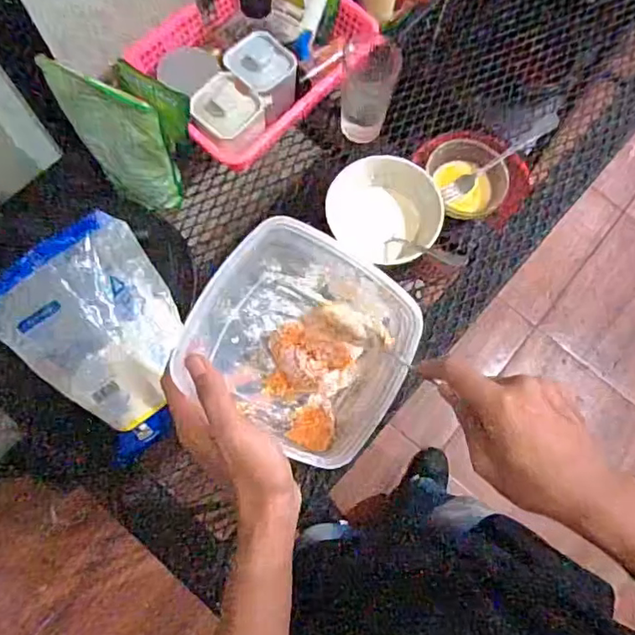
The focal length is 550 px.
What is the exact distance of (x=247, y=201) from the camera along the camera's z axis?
828 millimetres

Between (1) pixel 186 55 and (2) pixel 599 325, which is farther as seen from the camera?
(2) pixel 599 325

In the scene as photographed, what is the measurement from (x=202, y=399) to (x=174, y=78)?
583 mm

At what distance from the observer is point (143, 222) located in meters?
0.812

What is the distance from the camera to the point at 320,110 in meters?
0.848

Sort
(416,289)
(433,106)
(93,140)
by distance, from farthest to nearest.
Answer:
(433,106) > (416,289) > (93,140)

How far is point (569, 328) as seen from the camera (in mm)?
1589

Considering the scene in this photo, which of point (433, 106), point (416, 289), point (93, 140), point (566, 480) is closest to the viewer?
point (566, 480)

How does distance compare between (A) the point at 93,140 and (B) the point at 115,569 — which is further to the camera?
(B) the point at 115,569

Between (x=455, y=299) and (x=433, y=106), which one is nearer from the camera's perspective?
(x=455, y=299)

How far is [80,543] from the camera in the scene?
1.400 m

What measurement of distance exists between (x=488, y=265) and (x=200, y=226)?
42.3cm

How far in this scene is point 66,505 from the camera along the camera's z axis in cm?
141.0

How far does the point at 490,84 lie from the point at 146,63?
0.526 metres

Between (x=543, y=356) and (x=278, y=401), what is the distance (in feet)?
4.189

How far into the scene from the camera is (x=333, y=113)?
85.1cm

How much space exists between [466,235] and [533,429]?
1.664ft

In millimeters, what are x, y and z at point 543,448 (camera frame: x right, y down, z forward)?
(146, 84, 340)

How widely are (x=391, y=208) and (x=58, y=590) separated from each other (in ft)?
4.054

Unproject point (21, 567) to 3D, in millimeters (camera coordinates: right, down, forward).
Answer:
(-706, 604, 1330)

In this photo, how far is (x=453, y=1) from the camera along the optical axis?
0.886 metres

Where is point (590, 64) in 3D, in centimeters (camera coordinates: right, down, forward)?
(45.7, -42.0, 91.7)

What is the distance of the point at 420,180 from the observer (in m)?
0.766
